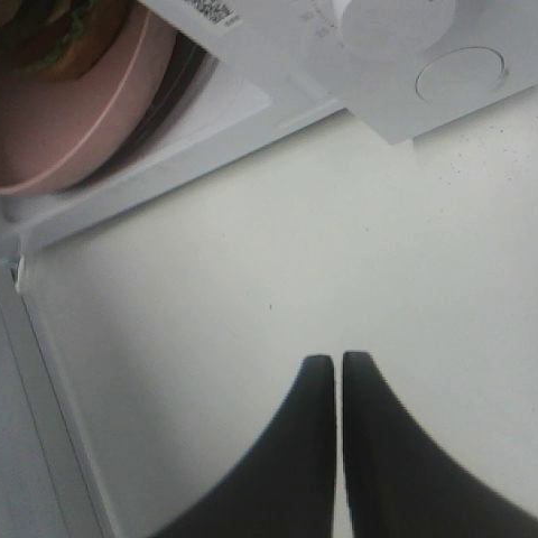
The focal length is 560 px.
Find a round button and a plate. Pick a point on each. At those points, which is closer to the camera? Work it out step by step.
Round button: at (460, 75), depth ≈ 21.9 cm
Plate: at (67, 122), depth ≈ 32.8 cm
Compare the depths: 21.9 < 32.8
Closer to the camera: round button
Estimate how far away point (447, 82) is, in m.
0.223
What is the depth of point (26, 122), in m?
0.349
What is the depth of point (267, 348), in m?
0.286
